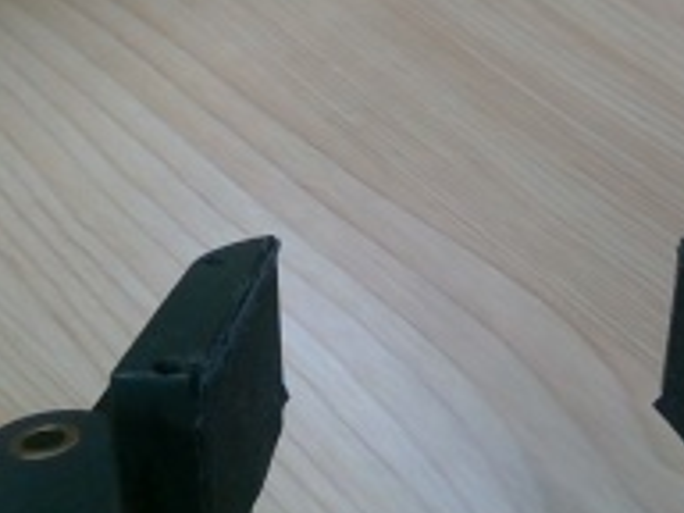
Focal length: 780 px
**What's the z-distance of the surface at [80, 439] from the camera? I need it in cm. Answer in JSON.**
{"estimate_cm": 6.8}

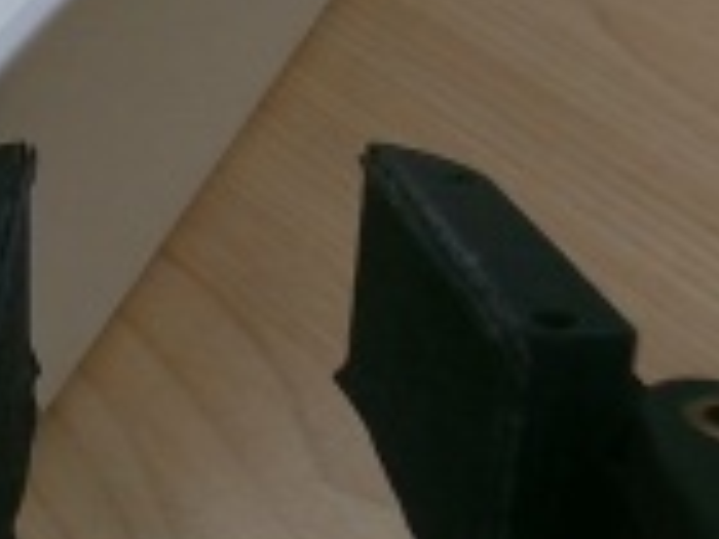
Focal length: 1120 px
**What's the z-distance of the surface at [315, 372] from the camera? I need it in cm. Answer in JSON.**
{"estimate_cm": 18.4}

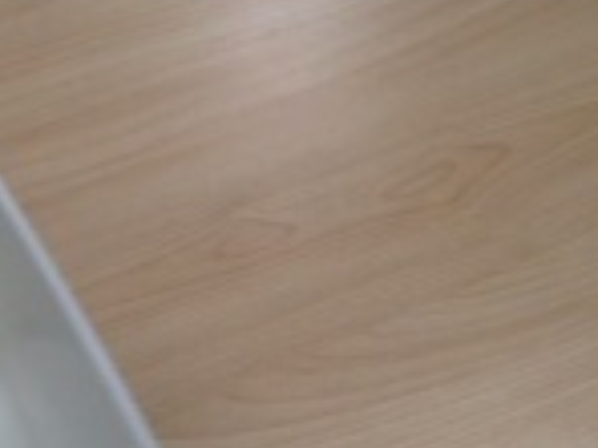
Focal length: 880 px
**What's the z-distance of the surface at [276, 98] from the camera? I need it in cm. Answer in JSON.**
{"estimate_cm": 36.6}

